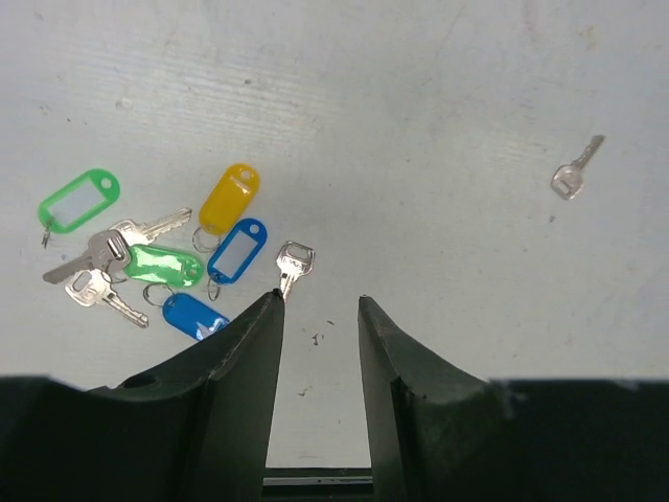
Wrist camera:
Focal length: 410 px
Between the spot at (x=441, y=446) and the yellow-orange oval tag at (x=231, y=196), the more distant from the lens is the yellow-orange oval tag at (x=231, y=196).
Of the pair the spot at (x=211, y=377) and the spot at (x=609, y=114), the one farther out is the spot at (x=609, y=114).
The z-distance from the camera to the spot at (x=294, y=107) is 9.9 inches.
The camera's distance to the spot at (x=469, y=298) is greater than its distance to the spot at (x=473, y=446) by 10.8 inches.
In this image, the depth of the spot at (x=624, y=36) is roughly 11.3 inches.
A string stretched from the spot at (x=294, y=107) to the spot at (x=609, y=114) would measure 9.2 inches.
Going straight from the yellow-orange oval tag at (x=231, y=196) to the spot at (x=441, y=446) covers 9.1 inches.
